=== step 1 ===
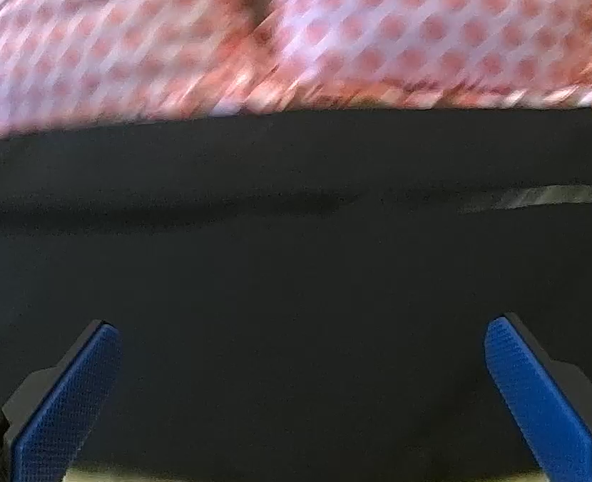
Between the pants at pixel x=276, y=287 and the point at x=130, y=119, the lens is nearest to the pants at pixel x=276, y=287.
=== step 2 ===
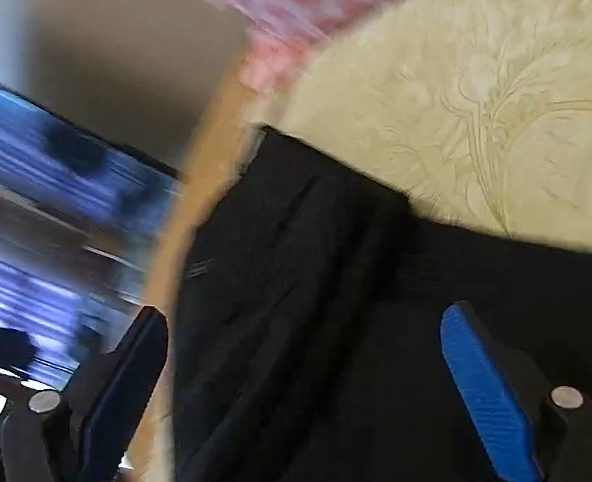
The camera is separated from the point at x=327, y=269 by 0.230 m.
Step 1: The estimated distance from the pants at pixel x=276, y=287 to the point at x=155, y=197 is 0.129 m.
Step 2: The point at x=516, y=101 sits 0.191 m from the camera.
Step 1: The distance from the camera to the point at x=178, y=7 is 0.455 m.
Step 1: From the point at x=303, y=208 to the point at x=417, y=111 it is 0.189 m.
